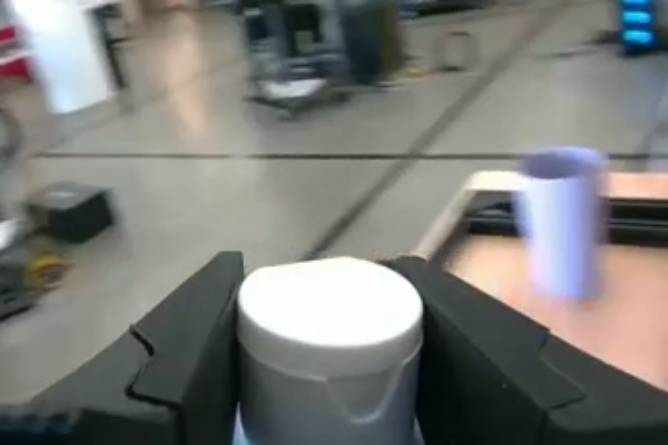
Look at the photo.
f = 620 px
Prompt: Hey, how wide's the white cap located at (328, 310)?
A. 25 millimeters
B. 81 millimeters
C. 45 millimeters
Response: A

